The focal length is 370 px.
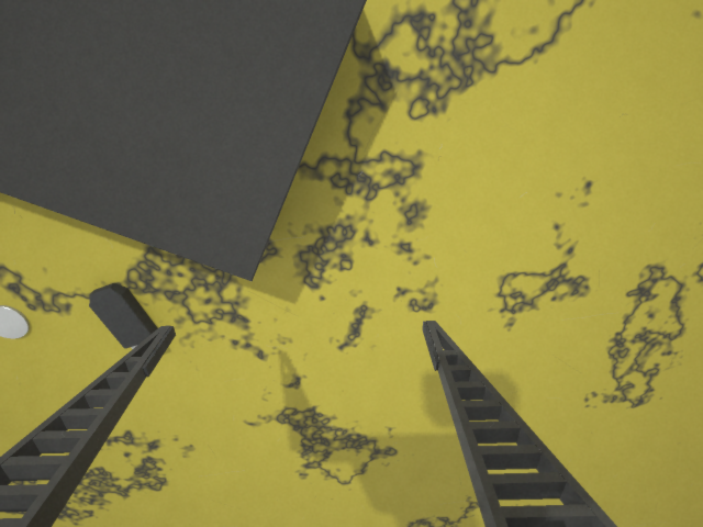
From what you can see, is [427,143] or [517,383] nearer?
[427,143]

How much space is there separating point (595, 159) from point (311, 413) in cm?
24.2

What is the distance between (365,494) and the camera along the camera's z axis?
0.324 meters

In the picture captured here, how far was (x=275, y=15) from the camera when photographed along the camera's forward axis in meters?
0.125

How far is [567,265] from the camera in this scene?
0.227m

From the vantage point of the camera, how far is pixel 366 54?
16.8 cm

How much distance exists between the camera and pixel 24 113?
13.4 centimetres

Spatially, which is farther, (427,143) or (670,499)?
(670,499)

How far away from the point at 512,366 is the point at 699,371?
147mm

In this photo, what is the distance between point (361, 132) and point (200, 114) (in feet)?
0.253

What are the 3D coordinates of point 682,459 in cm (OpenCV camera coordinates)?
(29.3, 17.3, 32.9)

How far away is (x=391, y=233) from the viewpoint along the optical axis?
0.210 metres

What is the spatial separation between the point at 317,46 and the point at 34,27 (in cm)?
9.3

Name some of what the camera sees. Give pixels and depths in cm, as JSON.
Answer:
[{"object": "plug", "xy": [121, 314], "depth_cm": 21.3}, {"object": "coin", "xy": [12, 323], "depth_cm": 22.0}]

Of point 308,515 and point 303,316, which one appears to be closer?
point 303,316

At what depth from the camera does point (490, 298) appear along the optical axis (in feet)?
0.772

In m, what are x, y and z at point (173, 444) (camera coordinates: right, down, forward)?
(-0.134, 0.136, 0.279)

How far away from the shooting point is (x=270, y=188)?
0.499 feet
